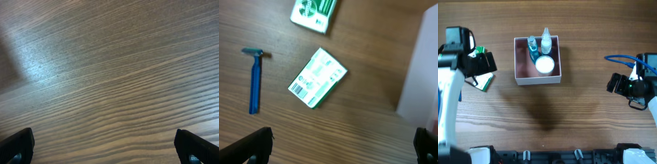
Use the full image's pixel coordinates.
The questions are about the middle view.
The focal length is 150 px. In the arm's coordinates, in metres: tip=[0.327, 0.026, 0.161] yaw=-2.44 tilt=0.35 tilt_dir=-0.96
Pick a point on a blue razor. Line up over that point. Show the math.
Blue razor: pixel (254, 86)
Spot straight below the gripper: (340, 90)
Offset right in the image ~ -0.147 m
Offset up in the image ~ 0.007 m
Image right, in the arm's axes = (cos(yaw), sin(yaw)) = (cos(-2.44), sin(-2.44)) = (-0.764, -0.645)
Image up, in the arm's axes = (-sin(yaw), cos(yaw)) = (0.645, -0.764)
Move = offset right * image right + offset up * image up = -0.147 * (-0.764, -0.645) + 0.007 * (0.645, -0.764) = (0.117, 0.089) m
Goal = tip + move = (0.327, 0.026) + (0.117, 0.089) = (0.444, 0.115) m
Length of the move = sqrt(0.117**2 + 0.089**2) = 0.147 m
Lined up to begin with (within 0.02 m)? 0.147 >= 0.02, so no
